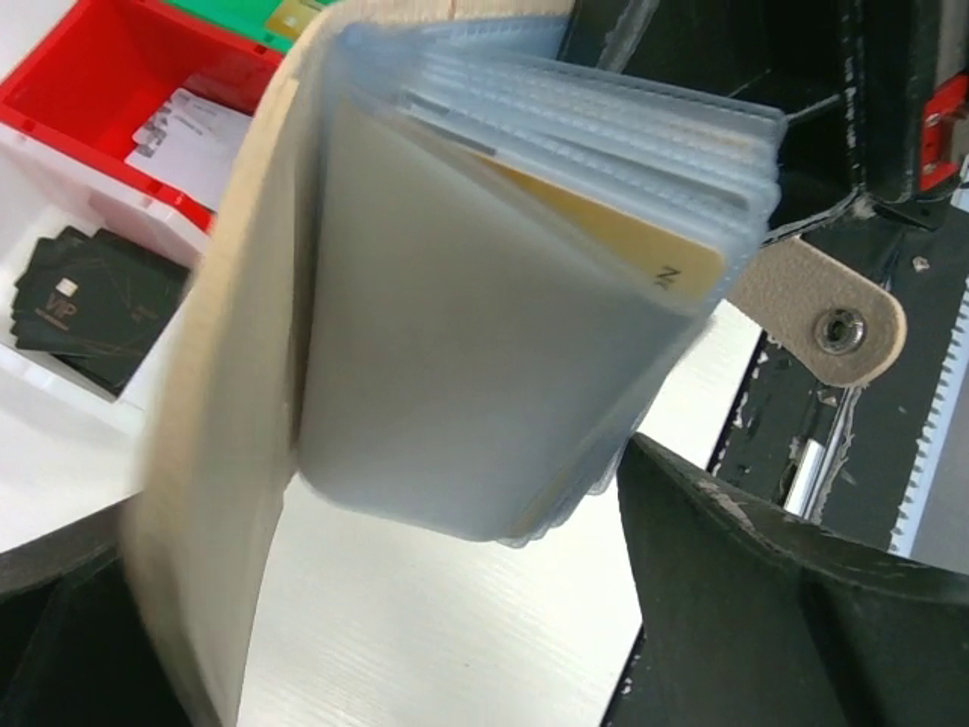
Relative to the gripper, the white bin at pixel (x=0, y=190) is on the left.
